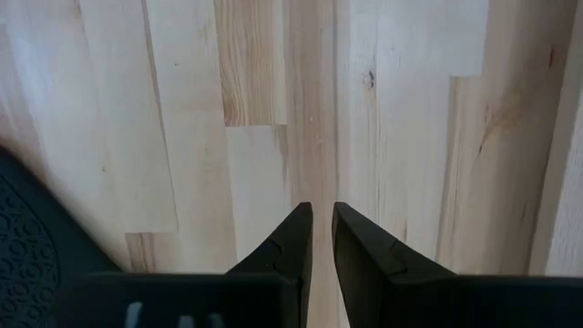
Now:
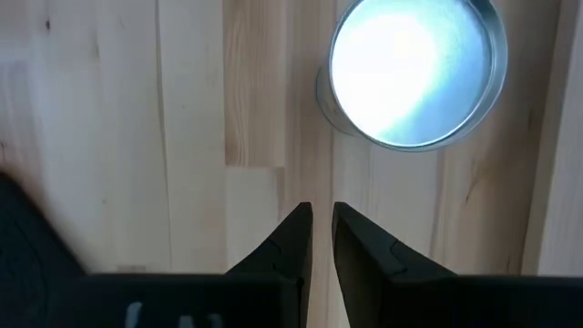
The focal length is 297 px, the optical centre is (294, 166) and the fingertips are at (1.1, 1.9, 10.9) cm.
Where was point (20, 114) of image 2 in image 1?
[7, 81]
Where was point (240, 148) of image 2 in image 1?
[239, 107]
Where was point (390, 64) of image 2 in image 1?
out of view
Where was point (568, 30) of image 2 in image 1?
out of view
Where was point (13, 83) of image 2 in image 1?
out of view
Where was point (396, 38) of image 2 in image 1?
out of view
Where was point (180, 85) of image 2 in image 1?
[171, 42]
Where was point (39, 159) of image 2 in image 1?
[33, 128]
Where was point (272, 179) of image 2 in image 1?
[275, 137]
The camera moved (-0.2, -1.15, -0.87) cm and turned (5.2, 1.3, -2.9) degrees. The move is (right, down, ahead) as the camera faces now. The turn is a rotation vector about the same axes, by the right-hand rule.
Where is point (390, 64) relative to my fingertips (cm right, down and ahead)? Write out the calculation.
Same point in image 1: out of view, so can't triangulate
Depth by eye ≈ 11.5 cm
Right of the camera = (x - centre x) · depth / focal length = (390 - 294) · 11.5 / 297 = 3.7 cm
Down from the camera = (y - centre y) · depth / focal length = (64 - 166) · 11.5 / 297 = -3.9 cm
Offset = (right, down, depth) - fingertips = (3.7, -3.9, 11.5) - (1.1, 1.9, 10.9) = (2.6, -5.8, 0.6) cm
Would the fingertips close on that exact spot? no
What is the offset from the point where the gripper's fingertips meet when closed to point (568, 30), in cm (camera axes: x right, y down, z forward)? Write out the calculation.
Same point in image 1: out of view, so can't triangulate
Depth by eye ≈ 16.3 cm
Right of the camera ≈ 15.2 cm
Down from the camera ≈ -7.5 cm
Offset = (right, down, depth) - fingertips = (15.2, -7.5, 16.3) - (1.1, 1.9, 10.9) = (14.1, -9.4, 5.4) cm
Would the fingertips close on that exact spot? no
